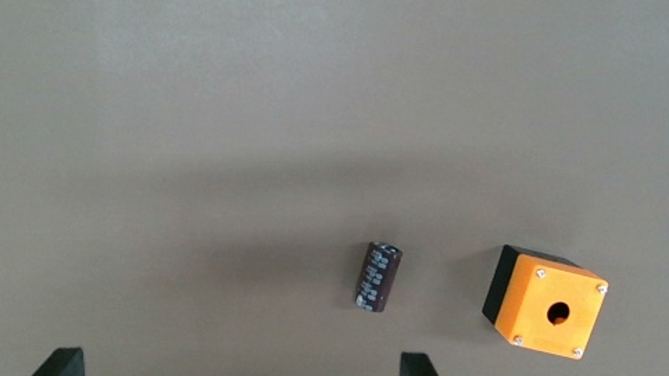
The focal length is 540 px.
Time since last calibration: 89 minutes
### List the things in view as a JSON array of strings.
["small dark cylinder with pale markings", "orange and black box", "gripper fingertips", "grey surface"]

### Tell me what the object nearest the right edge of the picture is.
It is an orange and black box with a round hole in its face and a screw at each corner.

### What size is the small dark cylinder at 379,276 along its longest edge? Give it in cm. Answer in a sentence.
I make the small dark cylinder at 379,276 about 6.8 cm.

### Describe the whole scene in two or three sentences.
A plain grey surface fills most of the view, with soft shadows across it. A small dark cylinder with pale markings lies right of centre, and an orange and black box with a round hole sits further to the right. Two dark gripper tips show at the bottom edge.

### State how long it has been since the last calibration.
It has been 89 minutes since the last calibration.

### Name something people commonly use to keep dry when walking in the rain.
People commonly use an umbrella to keep dry in the rain.

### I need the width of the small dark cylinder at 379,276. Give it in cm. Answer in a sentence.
I'd say 3.3 cm.

